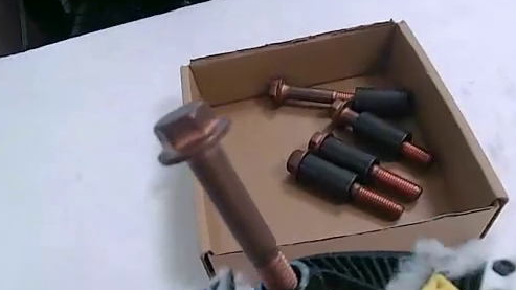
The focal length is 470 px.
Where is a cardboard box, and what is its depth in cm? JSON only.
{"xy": [463, 198], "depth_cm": 25.6}
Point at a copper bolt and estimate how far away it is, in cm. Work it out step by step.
Position in the image: (282, 91)
Edges: (269, 92), (339, 92)
Size in pixels = 339 − 269 = 70 px
Physical size ≈ 4.8 cm
Depth = focal length × physical size / size in pixels = 470 × 4.8 / 70 = 32.2 cm
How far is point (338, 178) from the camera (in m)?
0.274
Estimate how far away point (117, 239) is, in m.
0.289
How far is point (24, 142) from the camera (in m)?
0.354
